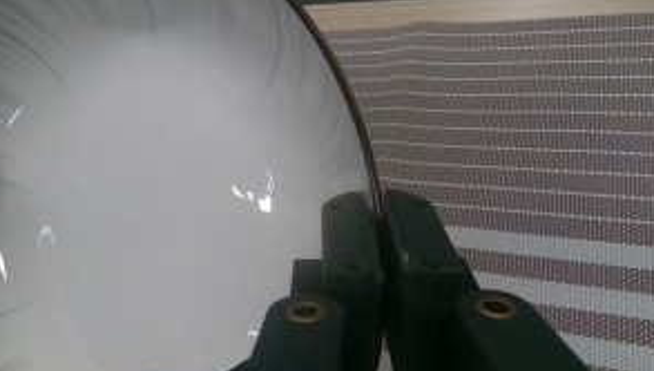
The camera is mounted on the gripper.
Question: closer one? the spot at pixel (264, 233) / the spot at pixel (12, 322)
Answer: The spot at pixel (264, 233)

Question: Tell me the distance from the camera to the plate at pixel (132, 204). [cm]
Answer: ~17.2 cm

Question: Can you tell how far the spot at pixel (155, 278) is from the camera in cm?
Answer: ~17.0 cm

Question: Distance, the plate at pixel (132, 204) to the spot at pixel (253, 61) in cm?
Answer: ~7.2 cm

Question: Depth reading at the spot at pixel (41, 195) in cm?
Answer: ~18.0 cm

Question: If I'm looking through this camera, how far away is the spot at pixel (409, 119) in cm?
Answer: ~30.0 cm

